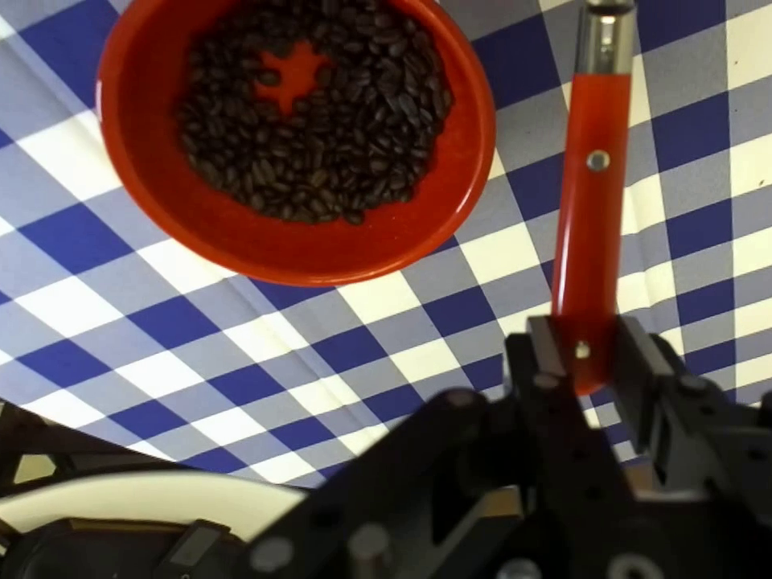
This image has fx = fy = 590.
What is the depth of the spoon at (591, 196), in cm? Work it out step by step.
Actual size ~ 1.6 cm
Edges: (561, 194), (622, 198)
Size in the image = sqrt((622 - 561)**2 + (198 - 194)**2) = 61 px
Distance from the camera = focal length * actual size / size in the image = 590 * 1.6 / 61 = 15.5 cm
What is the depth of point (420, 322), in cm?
43.3
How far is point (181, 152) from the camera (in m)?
0.28
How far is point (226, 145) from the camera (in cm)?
28.6
